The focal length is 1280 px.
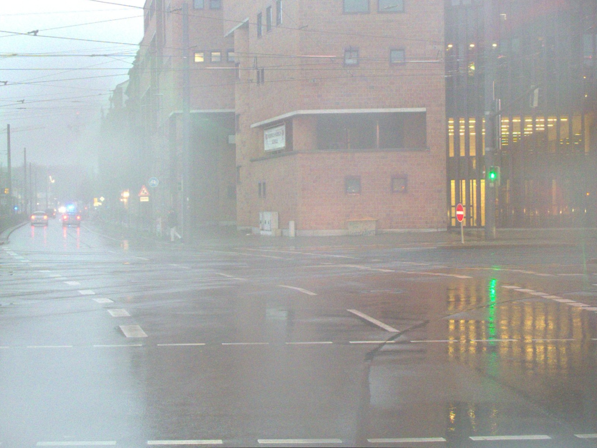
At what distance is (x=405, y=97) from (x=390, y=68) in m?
1.67

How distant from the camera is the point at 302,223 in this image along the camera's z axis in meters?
67.2

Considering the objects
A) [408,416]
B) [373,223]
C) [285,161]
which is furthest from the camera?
[285,161]

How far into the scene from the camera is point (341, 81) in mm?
66592

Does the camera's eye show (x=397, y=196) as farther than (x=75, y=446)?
Yes

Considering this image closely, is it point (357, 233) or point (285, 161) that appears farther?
point (285, 161)

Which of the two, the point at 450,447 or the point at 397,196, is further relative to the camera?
the point at 397,196

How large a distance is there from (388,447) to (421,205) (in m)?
58.7

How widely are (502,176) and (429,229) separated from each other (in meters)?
8.87

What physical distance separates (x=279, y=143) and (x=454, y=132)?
478 inches

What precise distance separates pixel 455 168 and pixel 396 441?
58739 mm

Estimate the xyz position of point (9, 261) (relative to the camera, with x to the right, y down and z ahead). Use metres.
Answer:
(-12.97, 1.67, 57.39)

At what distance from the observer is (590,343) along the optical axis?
42.2m

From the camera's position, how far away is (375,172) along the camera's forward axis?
6654 centimetres

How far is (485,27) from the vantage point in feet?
217

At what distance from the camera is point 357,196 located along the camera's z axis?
6665cm

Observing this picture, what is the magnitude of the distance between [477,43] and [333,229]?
12127mm

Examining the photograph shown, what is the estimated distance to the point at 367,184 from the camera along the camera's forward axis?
66.8 metres

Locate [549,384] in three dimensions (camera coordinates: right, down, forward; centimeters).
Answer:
(835, 530, 4251)

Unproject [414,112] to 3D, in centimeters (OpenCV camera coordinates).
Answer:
(605, -578, 6663)

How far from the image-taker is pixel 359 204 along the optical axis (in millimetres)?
66658

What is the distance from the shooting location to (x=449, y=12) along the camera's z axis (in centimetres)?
6613

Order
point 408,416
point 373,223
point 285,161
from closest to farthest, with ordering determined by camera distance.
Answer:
1. point 408,416
2. point 373,223
3. point 285,161
